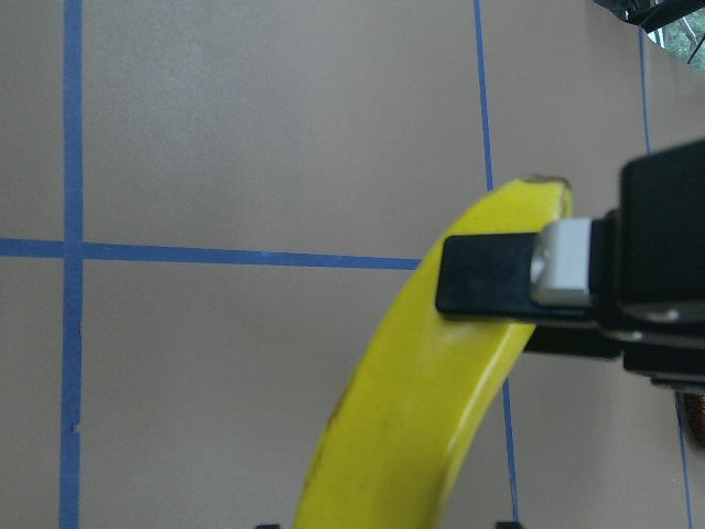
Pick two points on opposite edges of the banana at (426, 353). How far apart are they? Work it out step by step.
True span ≈ 3.5 cm
Endpoints: (378, 329), (498, 389)
Span in the image = √((498 - 378)² + (389 - 329)²) = 134 px
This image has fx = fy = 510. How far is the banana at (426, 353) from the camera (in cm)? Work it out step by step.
Distance = focal length × true span / span in the image = 510 × 3.5 / 134 = 13.3 cm
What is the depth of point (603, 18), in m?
0.754
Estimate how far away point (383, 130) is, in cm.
46.3
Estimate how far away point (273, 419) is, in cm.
36.7
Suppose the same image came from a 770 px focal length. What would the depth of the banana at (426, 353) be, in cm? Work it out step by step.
Distance = focal length × true span / span in the image = 770 × 3.5 / 134 = 20.1 cm
